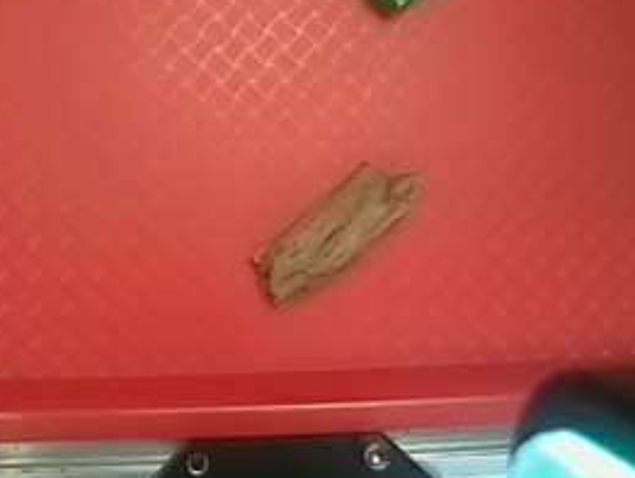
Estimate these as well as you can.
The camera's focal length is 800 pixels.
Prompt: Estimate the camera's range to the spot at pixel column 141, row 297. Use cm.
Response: Its depth is about 26.9 cm.

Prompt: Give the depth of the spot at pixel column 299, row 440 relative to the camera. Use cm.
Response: The spot at pixel column 299, row 440 sits about 26.8 cm away.

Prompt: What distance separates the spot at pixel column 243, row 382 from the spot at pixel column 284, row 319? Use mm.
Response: Approximately 25 mm.

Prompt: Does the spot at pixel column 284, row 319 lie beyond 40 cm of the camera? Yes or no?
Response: no

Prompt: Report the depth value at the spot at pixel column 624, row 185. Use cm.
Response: The spot at pixel column 624, row 185 sits about 29.7 cm away.

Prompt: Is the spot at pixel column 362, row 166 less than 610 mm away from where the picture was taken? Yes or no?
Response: yes

